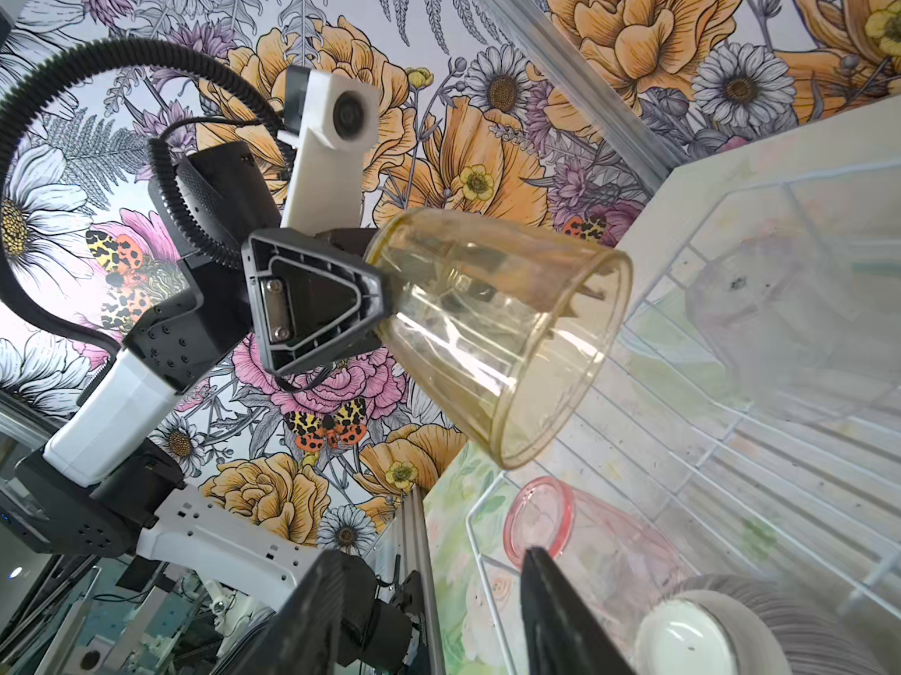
Distance from the jaw tips to the dish rack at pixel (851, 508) along the approach axis? In centimetres, please.
Answer: Approx. 9.9 cm.
do i go right to grab the dish rack? Yes or no?
Answer: Yes
